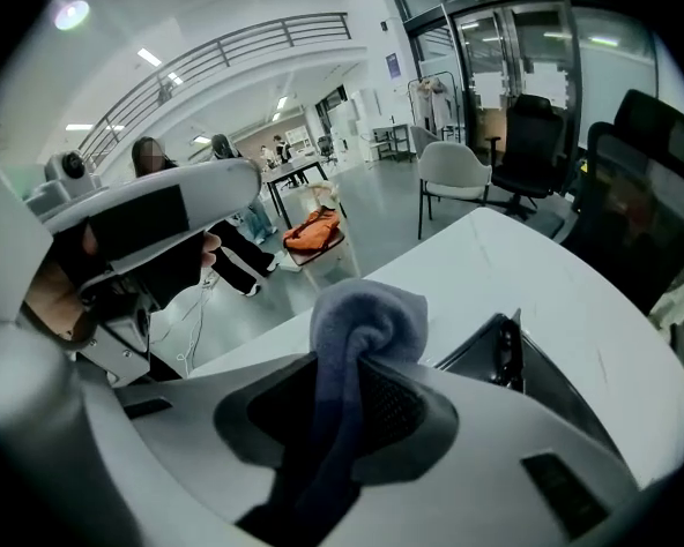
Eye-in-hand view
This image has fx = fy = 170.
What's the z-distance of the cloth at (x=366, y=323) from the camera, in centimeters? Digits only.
10.2
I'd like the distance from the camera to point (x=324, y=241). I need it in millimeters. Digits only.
960
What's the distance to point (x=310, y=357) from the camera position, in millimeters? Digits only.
93
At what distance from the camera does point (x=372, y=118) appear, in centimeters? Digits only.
304.2
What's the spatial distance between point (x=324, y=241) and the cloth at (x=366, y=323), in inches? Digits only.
35.0
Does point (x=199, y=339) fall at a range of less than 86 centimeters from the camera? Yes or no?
no
